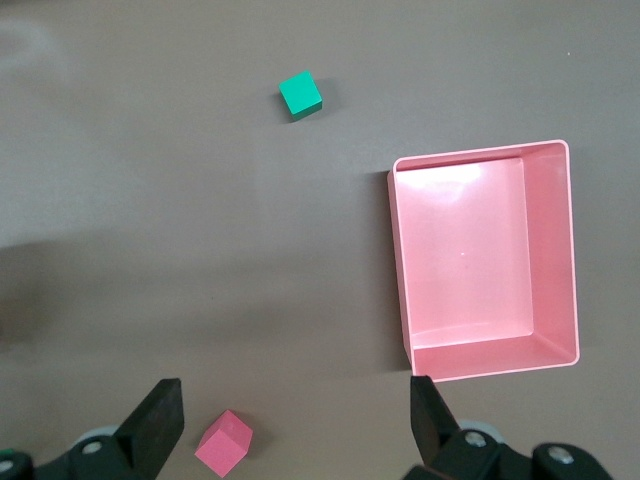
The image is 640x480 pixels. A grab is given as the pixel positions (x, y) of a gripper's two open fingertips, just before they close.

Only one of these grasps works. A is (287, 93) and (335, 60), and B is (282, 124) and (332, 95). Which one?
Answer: B

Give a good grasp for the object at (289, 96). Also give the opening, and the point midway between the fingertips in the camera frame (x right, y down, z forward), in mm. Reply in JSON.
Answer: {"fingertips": [[281, 107], [322, 88]], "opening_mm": 69, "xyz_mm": [-32, -217, 584]}

